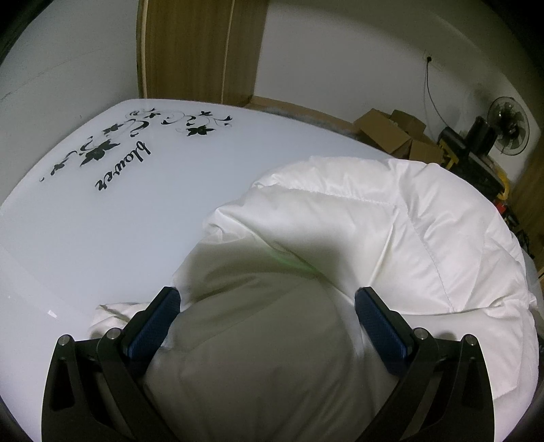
Prompt: which is nearer, the point at x=177, y=82 or the point at x=114, y=264
Response: the point at x=114, y=264

Prompt: what's the real distance the point at x=342, y=98 to the point at x=310, y=252
Roughly is fine.
Response: 60 inches

Prompt: Calculate the distance from the point at x=373, y=130 to the point at x=126, y=134. Roughly is fine.
Response: 43 inches

Prompt: the depth at the point at x=310, y=252? Roughly is fine.
Response: 6 inches

